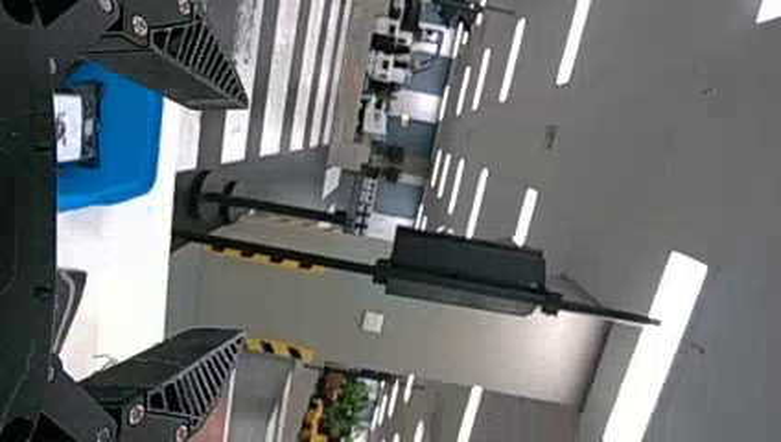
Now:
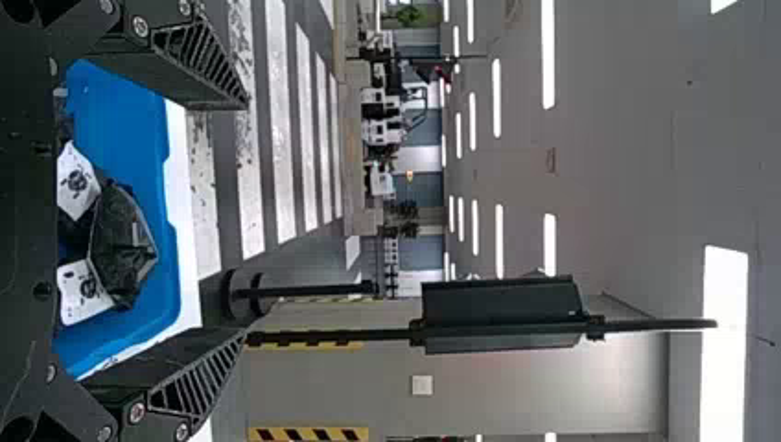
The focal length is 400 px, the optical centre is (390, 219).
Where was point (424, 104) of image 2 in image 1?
[436, 49]
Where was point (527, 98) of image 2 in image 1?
[543, 69]
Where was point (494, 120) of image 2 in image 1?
[503, 84]
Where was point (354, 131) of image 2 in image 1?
[360, 59]
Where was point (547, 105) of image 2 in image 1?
[561, 81]
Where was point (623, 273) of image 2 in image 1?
[586, 260]
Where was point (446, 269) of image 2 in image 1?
[418, 220]
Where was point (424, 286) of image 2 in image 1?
[399, 229]
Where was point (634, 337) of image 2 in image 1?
[580, 320]
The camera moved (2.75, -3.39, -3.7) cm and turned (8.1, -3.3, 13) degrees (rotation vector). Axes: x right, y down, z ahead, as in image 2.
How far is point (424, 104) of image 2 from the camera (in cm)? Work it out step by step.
Same point in image 1: (436, 49)
Lens distortion: small
Without the rotation = (436, 49) rotated by (-8.1, 3.3, -13) degrees = (425, 103)
Parallax in x = 425 − 424 = 1 px, too small to triangulate
Depth by eye ≈ 1139.6 cm
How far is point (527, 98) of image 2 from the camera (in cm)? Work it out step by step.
Same point in image 1: (543, 69)
Lens distortion: small
Without the rotation = (543, 69) rotated by (-8.1, 3.3, -13) degrees = (531, 96)
Parallax in x = 531 − 527 = 4 px, too small to triangulate
Depth by eye ≈ 531.1 cm
